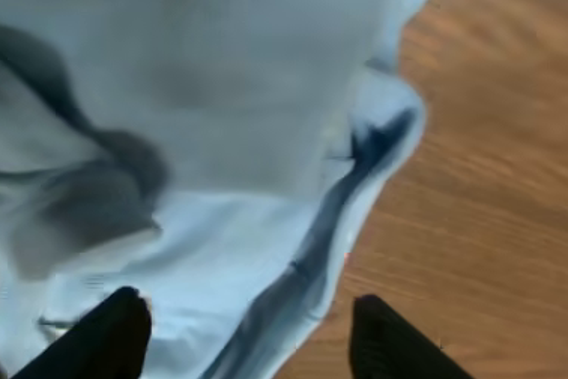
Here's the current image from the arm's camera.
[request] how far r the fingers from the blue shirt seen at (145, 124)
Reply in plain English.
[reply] Looks like 7.8 centimeters.
